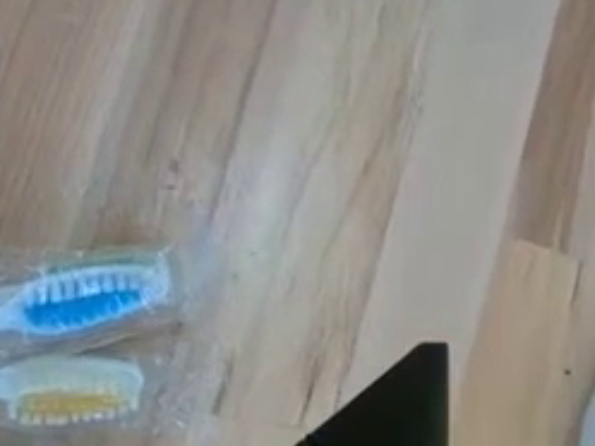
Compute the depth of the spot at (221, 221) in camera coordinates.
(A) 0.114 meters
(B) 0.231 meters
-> B
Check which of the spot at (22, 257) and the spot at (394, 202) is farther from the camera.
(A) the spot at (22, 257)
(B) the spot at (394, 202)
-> B
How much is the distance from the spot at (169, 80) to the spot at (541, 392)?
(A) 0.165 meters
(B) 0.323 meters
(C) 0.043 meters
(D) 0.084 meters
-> A
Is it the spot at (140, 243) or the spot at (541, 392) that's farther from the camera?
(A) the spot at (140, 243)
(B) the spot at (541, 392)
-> B
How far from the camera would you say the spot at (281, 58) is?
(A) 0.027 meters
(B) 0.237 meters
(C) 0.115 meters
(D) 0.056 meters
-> B
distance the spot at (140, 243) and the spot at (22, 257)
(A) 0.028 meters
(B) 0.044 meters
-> A
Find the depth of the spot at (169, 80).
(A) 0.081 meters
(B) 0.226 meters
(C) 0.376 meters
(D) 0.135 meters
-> B
